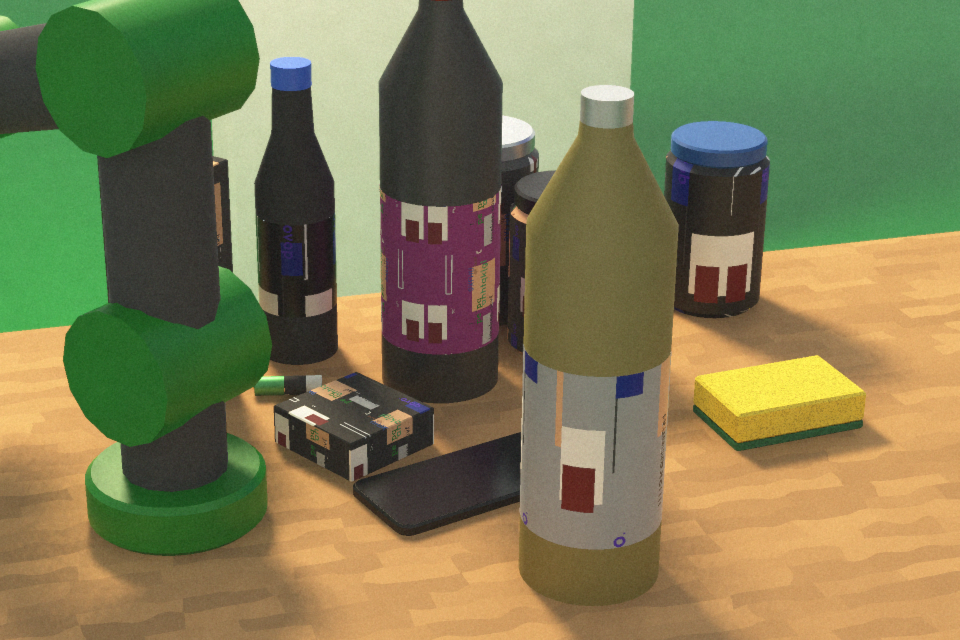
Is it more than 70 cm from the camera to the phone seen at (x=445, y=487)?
Yep.
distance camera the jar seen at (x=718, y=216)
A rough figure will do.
150 cm.
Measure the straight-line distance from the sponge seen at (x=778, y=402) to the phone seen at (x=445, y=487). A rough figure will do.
25 cm.
